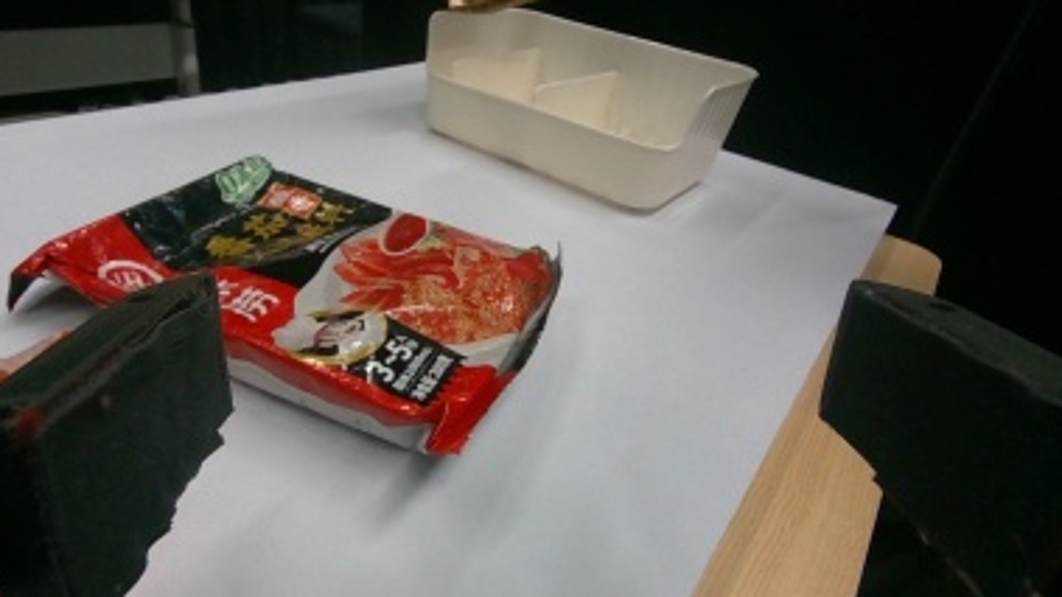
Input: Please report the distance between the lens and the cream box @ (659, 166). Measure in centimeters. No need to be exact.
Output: ~41 cm
